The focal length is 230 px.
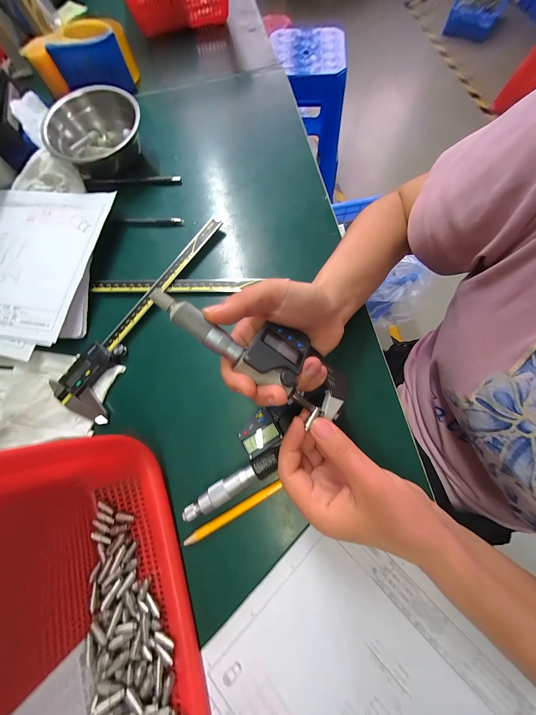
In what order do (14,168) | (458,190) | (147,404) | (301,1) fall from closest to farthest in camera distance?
(458,190), (147,404), (14,168), (301,1)

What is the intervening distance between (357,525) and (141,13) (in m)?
0.757

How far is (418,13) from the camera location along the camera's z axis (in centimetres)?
143.3

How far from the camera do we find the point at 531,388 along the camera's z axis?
15.4 centimetres

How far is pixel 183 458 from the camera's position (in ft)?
0.766

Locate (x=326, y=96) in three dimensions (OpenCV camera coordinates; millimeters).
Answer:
(219, -980, 850)

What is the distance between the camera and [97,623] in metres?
0.184

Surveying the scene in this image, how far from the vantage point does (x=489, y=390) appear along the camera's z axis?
0.584 feet

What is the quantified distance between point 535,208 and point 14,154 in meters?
0.567

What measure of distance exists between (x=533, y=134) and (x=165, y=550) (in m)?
0.411

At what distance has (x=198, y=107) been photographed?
375 millimetres

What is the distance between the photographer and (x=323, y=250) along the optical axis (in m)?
0.296

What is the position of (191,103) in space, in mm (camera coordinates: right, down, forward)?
(-128, -422, 377)

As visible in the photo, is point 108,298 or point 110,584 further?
point 108,298

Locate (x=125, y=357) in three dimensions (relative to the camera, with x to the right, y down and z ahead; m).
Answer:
(-0.166, 0.000, 0.263)

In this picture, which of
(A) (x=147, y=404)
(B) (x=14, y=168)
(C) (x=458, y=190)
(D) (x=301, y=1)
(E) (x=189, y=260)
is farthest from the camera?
(D) (x=301, y=1)

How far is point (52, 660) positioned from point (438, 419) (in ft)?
1.301

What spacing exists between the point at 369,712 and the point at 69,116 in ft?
2.274

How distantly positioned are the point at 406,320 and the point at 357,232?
42.1cm

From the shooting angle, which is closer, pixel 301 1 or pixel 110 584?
pixel 110 584

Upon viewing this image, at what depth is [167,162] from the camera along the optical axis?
0.333 meters

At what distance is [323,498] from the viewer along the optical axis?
15.4cm

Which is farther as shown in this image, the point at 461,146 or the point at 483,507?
the point at 483,507
